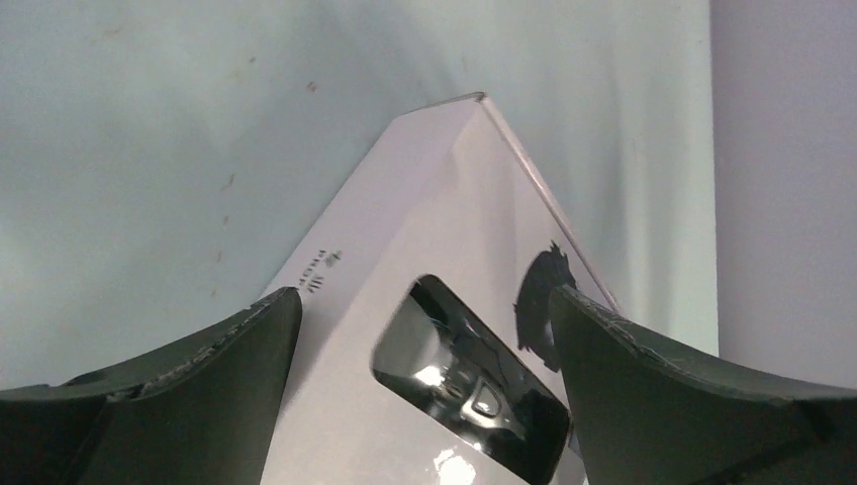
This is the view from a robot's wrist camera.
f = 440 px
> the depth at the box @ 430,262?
159 mm
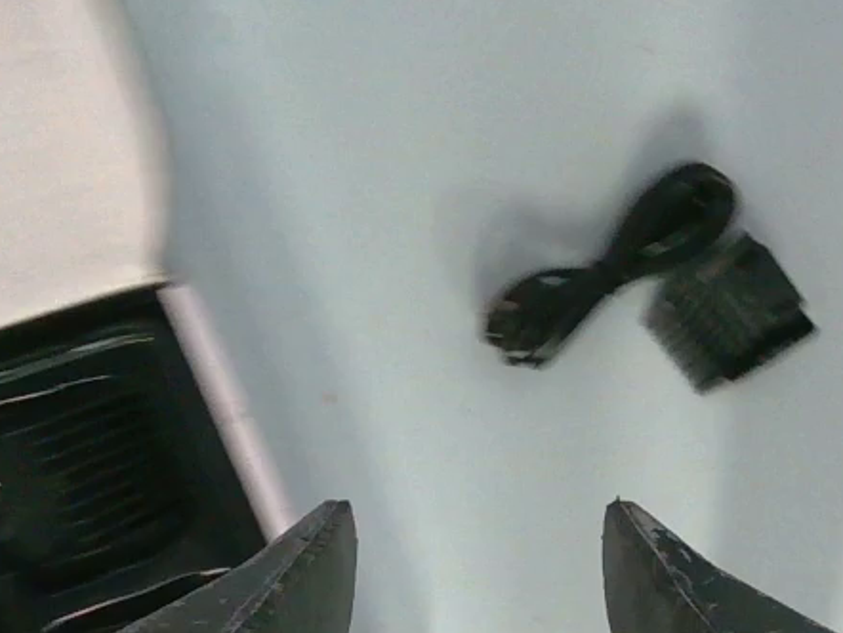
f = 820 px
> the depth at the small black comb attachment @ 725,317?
321 mm
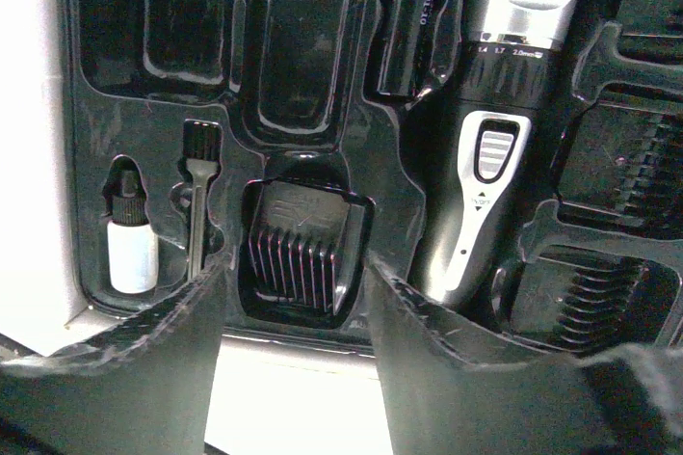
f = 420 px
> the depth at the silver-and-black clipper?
142 mm
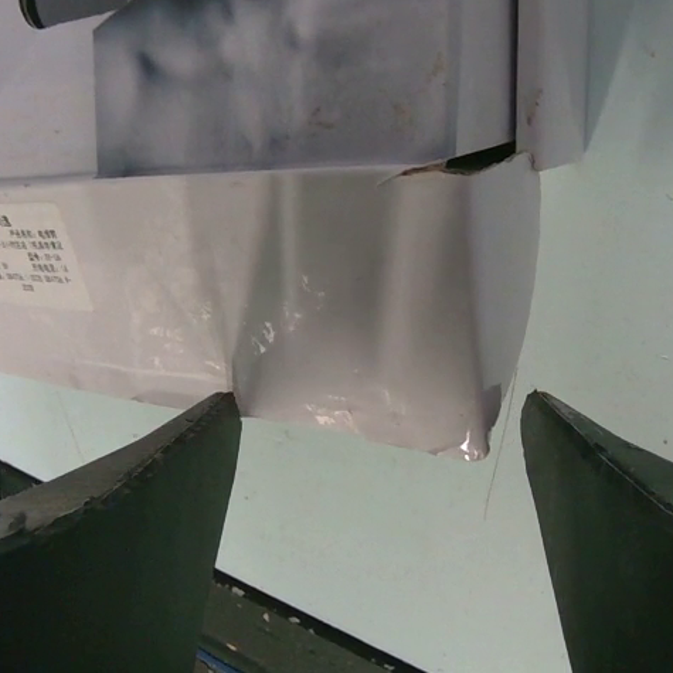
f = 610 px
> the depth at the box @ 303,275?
123 mm
